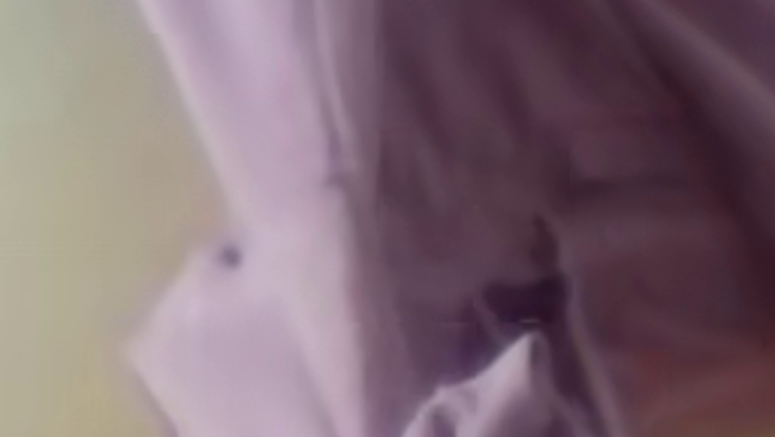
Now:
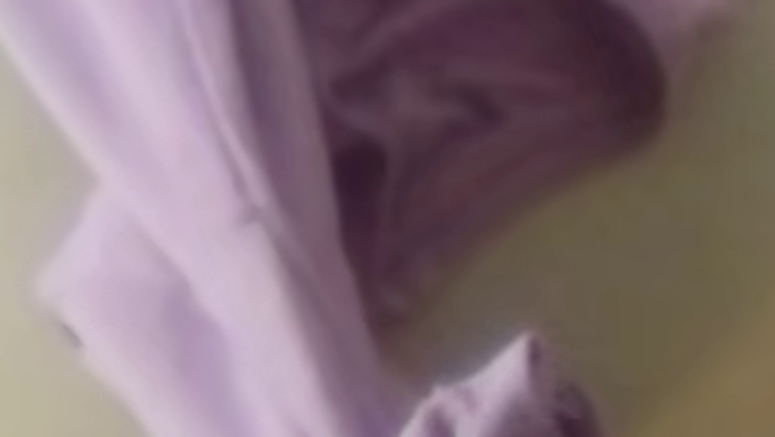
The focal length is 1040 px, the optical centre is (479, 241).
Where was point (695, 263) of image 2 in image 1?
out of view
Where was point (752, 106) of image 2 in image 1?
out of view
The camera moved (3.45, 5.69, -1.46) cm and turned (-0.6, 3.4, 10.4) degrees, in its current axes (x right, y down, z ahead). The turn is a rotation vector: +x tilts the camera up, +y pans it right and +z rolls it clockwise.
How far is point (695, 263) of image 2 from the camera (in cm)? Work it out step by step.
Match in image 1: out of view, so can't triangulate
Estimated depth ≈ 29.3 cm
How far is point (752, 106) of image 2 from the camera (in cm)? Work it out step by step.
Match in image 1: out of view, so can't triangulate
Estimated depth ≈ 30.8 cm
